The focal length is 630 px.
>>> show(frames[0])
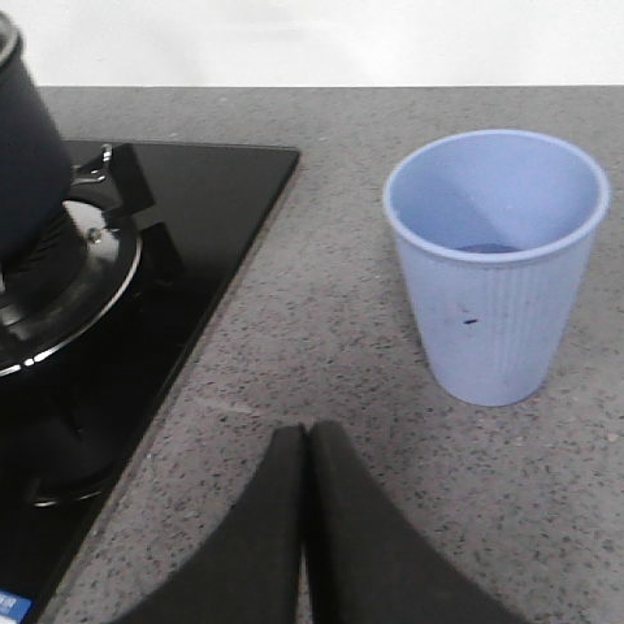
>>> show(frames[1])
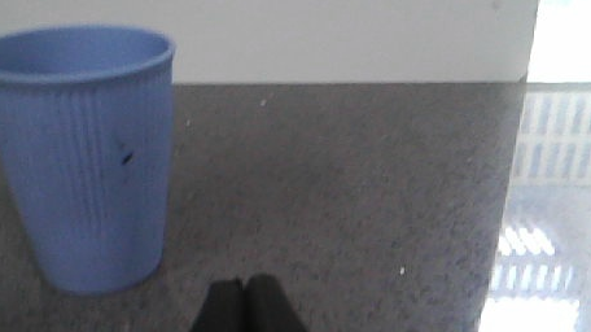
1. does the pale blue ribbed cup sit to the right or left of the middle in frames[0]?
Right
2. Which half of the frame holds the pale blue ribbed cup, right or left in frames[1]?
Left
